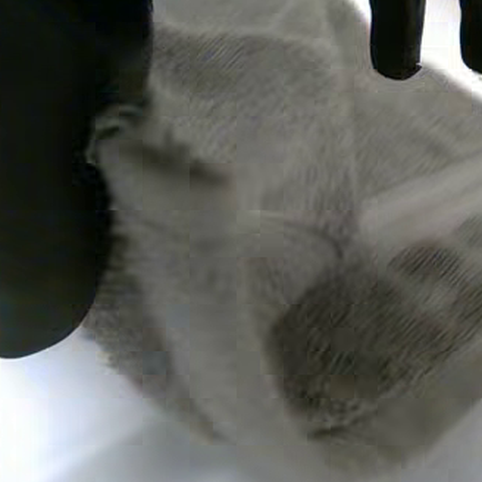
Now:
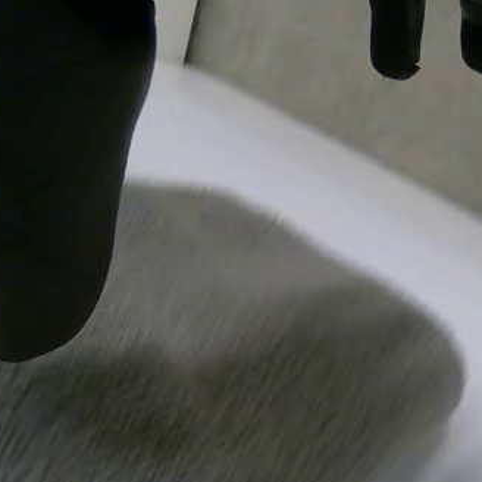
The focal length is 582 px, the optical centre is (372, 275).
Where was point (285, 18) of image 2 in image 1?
out of view
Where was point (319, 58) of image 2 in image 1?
out of view
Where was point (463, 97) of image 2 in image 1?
out of view
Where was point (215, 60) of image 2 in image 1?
out of view
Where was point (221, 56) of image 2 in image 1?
out of view
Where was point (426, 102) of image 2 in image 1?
out of view
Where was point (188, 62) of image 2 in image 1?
out of view
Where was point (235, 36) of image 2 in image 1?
out of view
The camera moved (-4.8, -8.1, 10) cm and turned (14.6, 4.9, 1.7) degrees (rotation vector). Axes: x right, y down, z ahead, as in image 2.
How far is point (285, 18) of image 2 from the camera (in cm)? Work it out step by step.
Same point in image 1: out of view, so can't triangulate
Depth ~ 79.9 cm
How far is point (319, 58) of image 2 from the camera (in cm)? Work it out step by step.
Same point in image 1: out of view, so can't triangulate
Depth ~ 77.9 cm
